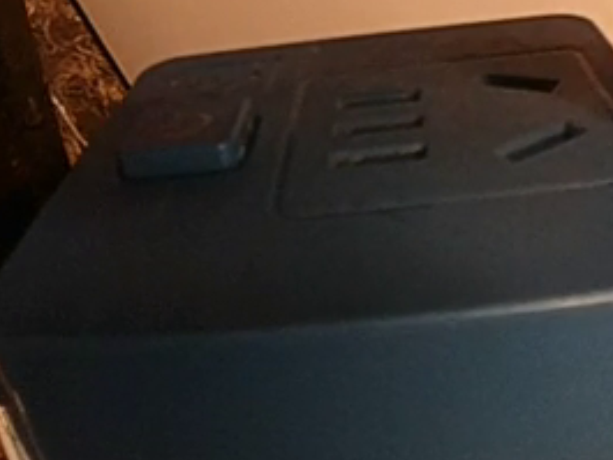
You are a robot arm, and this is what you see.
* **viewer distance to the cube @ (x=387, y=317):** 0.050 m
* **deeper of the spot at pixel (x=82, y=139) and the spot at pixel (x=463, y=442):** The spot at pixel (x=82, y=139)
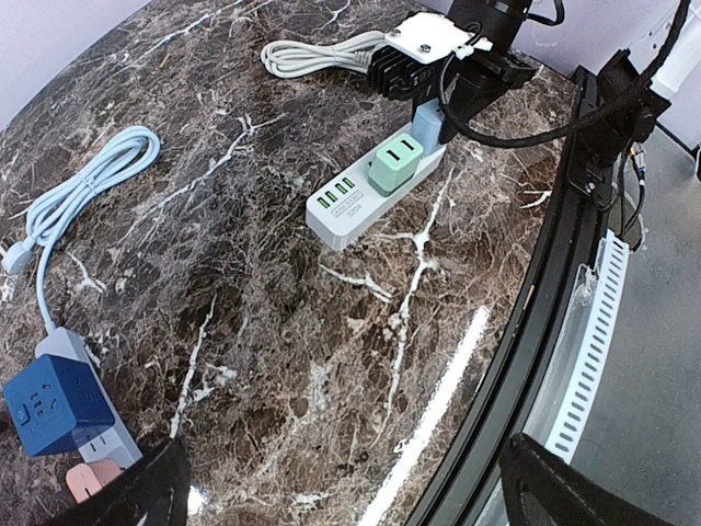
* **viewer distance to the blue cube socket @ (x=57, y=403):** 0.194 m
* **deeper of the spot at pixel (x=435, y=98) and the spot at pixel (x=470, y=46):** The spot at pixel (x=435, y=98)
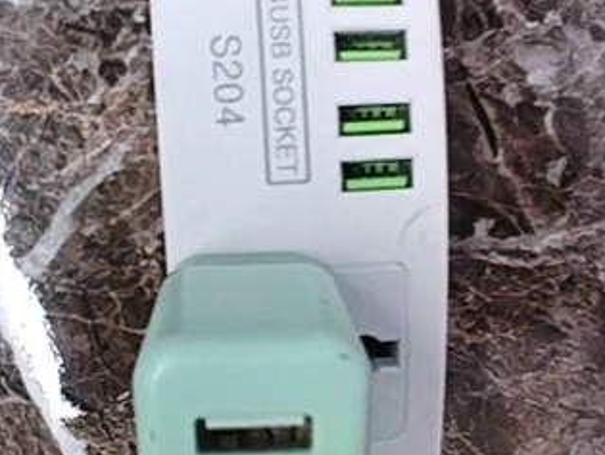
* **viewer distance to the white power strip @ (x=290, y=25):** 0.104 m
* **deeper of the spot at pixel (x=187, y=164) and the spot at pixel (x=214, y=383):** The spot at pixel (x=187, y=164)
